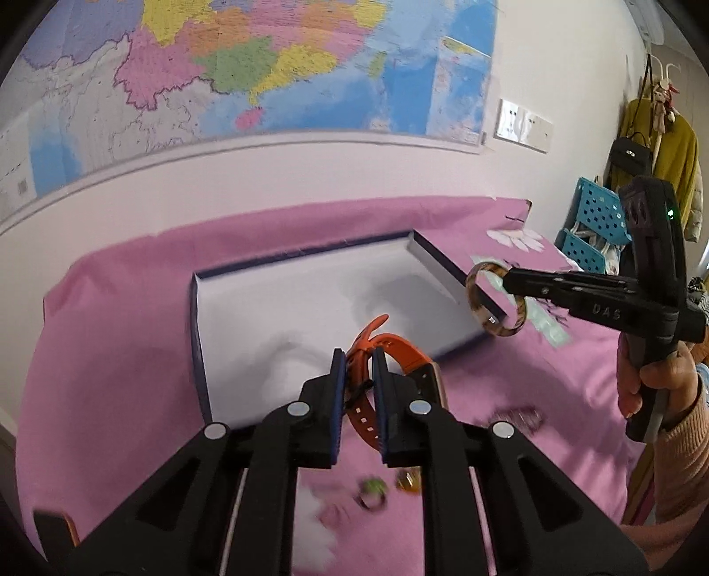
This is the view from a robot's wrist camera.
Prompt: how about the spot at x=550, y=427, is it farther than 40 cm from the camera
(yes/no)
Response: No

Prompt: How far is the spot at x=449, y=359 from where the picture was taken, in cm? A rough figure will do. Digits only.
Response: 24

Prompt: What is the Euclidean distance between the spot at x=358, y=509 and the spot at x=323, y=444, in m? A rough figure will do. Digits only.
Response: 0.13

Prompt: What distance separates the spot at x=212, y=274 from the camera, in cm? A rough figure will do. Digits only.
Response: 28

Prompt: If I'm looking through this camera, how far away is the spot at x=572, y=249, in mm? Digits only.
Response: 790

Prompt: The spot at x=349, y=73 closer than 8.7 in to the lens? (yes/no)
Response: No

